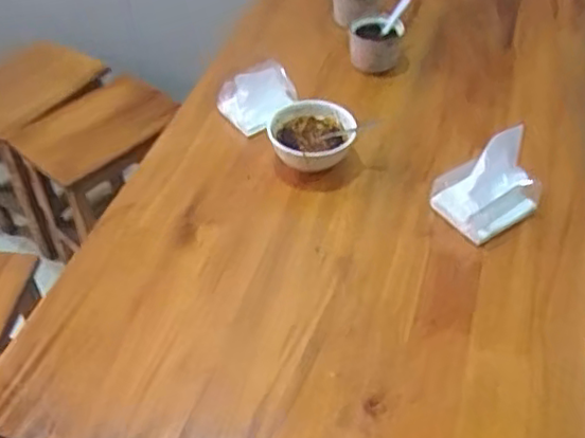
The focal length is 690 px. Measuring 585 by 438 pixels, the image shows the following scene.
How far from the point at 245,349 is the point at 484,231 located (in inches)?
12.86

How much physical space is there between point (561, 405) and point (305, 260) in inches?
12.33

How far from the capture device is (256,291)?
31.19 inches

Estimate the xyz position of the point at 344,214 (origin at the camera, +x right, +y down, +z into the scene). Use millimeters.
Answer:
(66, -6, 868)

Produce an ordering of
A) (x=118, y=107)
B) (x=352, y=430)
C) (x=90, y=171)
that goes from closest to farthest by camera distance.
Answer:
1. (x=352, y=430)
2. (x=90, y=171)
3. (x=118, y=107)

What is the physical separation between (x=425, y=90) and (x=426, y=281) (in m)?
0.361

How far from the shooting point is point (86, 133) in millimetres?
1446

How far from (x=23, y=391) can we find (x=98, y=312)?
0.379 ft

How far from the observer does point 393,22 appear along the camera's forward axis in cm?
108.0

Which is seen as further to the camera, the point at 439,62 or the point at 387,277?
the point at 439,62

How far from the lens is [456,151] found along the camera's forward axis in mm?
954

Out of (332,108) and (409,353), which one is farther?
(332,108)

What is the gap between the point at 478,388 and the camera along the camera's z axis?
70.6cm

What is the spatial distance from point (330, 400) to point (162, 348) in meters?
0.191

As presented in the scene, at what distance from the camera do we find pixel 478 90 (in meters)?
1.043

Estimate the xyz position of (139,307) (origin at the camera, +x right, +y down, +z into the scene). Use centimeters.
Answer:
(-17.4, 10.0, 77.3)

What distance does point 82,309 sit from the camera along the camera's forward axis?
2.516 feet

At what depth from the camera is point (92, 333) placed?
0.749 meters

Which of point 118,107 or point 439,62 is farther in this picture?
point 118,107

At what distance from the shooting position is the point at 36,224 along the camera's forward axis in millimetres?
1742

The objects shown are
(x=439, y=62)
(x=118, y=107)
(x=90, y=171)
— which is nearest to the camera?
(x=439, y=62)

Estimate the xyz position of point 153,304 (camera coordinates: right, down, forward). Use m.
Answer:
(-0.159, 0.097, 0.777)

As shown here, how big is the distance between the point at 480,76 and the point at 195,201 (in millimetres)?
493
